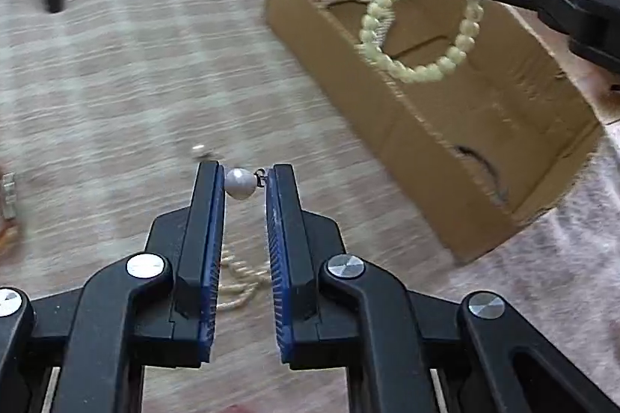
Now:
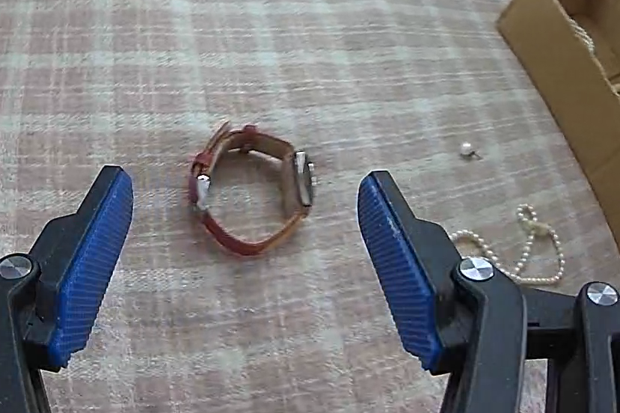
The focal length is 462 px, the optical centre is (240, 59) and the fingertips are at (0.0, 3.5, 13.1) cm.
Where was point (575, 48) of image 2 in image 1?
[321, 25]
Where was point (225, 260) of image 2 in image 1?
out of view
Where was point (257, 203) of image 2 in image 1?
out of view
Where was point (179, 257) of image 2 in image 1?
out of view
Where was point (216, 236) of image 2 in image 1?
out of view
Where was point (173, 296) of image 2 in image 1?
out of view
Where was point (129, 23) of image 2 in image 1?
out of view
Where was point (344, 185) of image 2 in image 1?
[63, 199]
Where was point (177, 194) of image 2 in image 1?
out of view
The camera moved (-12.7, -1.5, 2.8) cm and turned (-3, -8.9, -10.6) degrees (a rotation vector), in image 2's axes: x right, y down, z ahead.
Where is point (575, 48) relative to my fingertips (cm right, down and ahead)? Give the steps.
Same point in image 1: (321, 25)
Lens distortion: too large to triangulate
Depth by eye ~ 25.9 cm
Right of the camera ~ 23.3 cm
Down from the camera ~ -0.8 cm
Offset = (right, down, depth) - fingertips = (23.3, -0.8, 25.9) - (0.0, 3.5, 13.1) = (23.3, -4.3, 12.8) cm
If I closed now, would that point be between the fingertips? no
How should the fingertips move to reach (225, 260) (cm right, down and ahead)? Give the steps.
Same point in image 1: out of view, so can't triangulate
Depth by eye ~ 19.3 cm
Right of the camera ~ -0.7 cm
Down from the camera ~ 9.0 cm
Offset = (right, down, depth) - fingertips = (-0.7, 9.0, 19.3) - (0.0, 3.5, 13.1) = (-0.7, 5.5, 6.2) cm
If I closed now, would that point be between the fingertips? no
